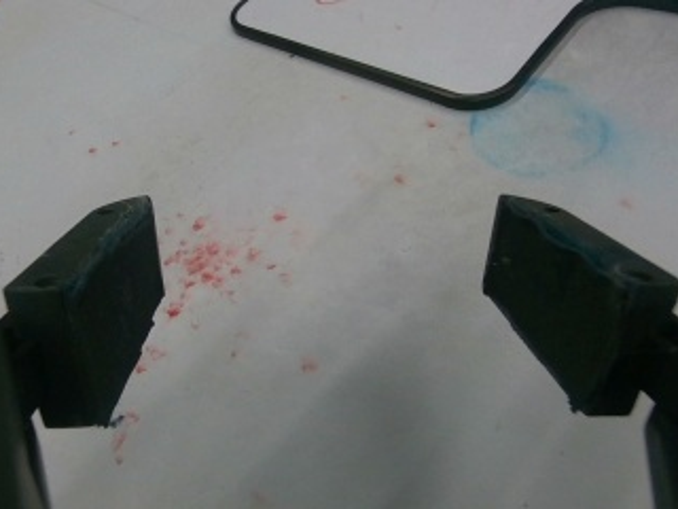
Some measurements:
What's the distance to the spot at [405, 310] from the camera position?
142 millimeters
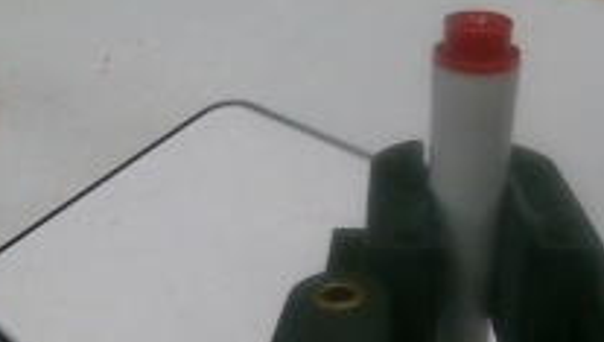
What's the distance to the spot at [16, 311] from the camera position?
267 millimeters
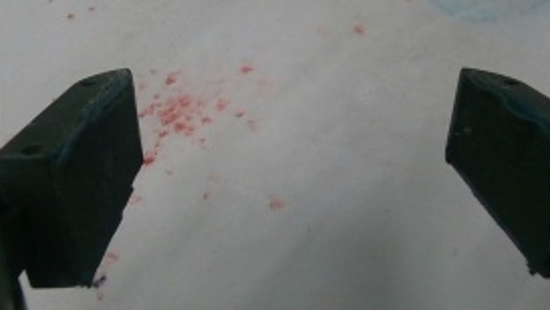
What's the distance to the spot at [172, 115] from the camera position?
169 millimeters
